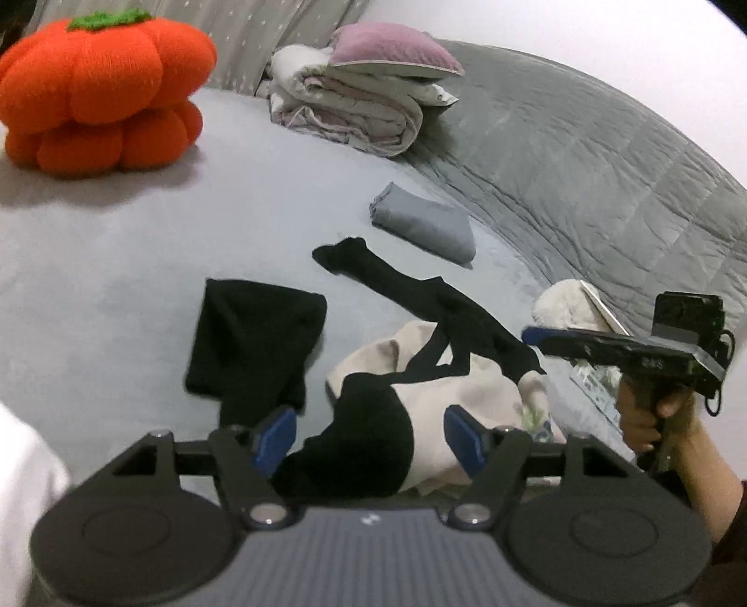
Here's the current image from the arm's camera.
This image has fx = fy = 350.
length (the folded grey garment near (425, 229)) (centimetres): 19.7
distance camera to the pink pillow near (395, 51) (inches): 29.3
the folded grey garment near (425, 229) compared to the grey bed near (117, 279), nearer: grey bed
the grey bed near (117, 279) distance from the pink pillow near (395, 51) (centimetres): 93.8
